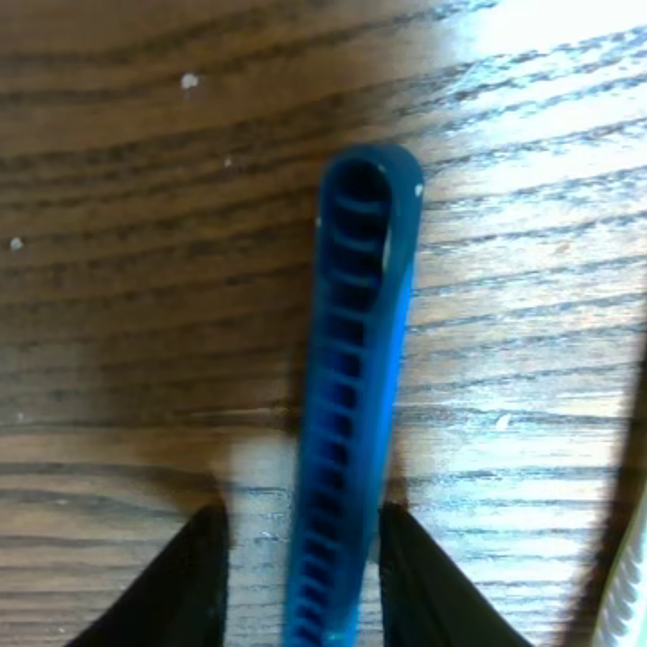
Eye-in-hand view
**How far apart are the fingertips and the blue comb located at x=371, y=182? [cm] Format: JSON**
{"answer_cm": 5.7}

